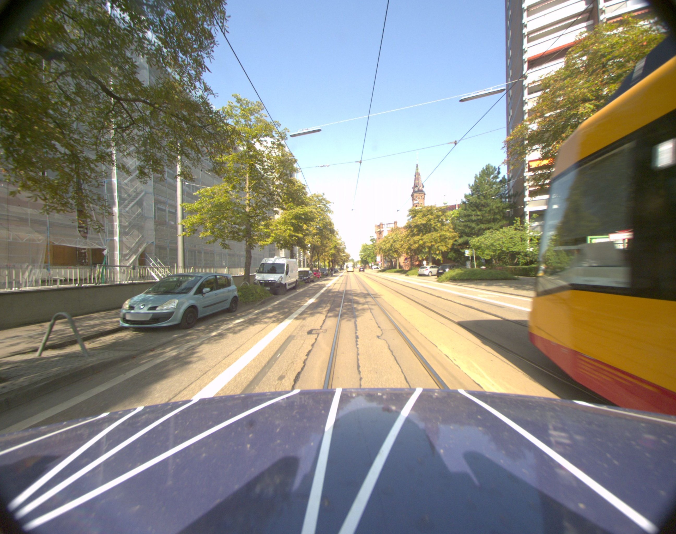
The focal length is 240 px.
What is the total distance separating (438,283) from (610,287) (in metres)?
11.9

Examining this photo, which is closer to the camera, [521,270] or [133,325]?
[133,325]

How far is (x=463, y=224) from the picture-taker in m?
33.1

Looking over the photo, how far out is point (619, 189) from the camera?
9.59 metres

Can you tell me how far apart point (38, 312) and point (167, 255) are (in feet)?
54.0

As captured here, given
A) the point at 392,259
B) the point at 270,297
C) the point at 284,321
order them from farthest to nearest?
1. the point at 392,259
2. the point at 270,297
3. the point at 284,321

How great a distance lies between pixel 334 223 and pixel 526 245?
21050 millimetres

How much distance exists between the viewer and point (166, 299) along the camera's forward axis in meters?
6.56

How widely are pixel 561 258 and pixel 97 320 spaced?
103 feet

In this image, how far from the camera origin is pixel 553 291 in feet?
40.1

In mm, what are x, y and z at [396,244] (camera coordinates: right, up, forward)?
(11745, 5108, 48674)

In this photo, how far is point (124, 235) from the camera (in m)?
16.9

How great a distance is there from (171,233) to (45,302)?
19.9 meters

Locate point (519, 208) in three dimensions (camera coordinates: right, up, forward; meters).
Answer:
(22.48, 7.54, 29.57)

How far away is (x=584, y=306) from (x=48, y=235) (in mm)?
25581

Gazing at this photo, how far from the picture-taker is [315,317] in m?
7.99

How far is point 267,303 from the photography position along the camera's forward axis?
12.4 metres

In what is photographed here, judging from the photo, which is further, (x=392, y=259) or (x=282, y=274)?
(x=392, y=259)

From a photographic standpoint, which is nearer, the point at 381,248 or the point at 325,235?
the point at 325,235

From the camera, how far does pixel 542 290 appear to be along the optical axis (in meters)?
12.6

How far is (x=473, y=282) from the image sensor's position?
19512 mm

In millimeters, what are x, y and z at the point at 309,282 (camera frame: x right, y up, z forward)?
(-3208, -1374, 25711)

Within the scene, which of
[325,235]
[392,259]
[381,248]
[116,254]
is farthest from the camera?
[392,259]
